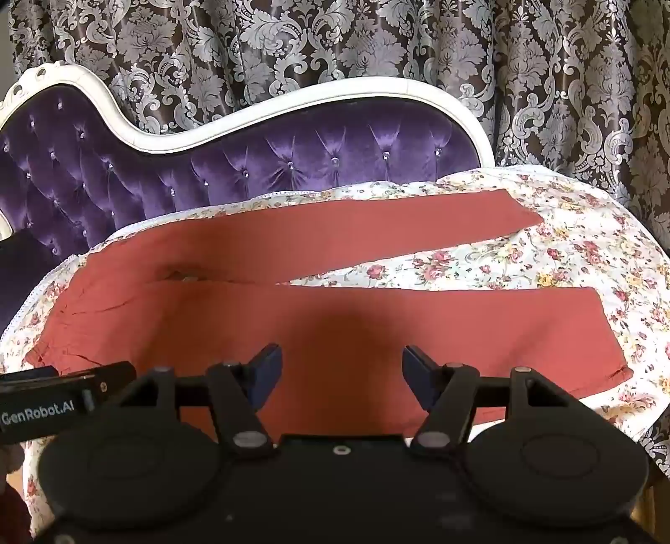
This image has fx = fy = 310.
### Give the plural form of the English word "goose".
Geese

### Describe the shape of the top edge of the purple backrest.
It is a wavy curve that dips in the middle and rises on both sides.

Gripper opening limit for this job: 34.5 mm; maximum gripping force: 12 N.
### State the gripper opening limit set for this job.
The gripper opening limit is 34.5 mm.

### Is the spot at (x=501, y=297) farther from the camera than the spot at (x=171, y=185), or is it the other way around?
The spot at (x=171, y=185)

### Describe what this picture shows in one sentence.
A pair of rust-red pants lies spread out on a floral cloth in front of a tufted purple seat back and a patterned curtain, with a black gripper in the foreground.

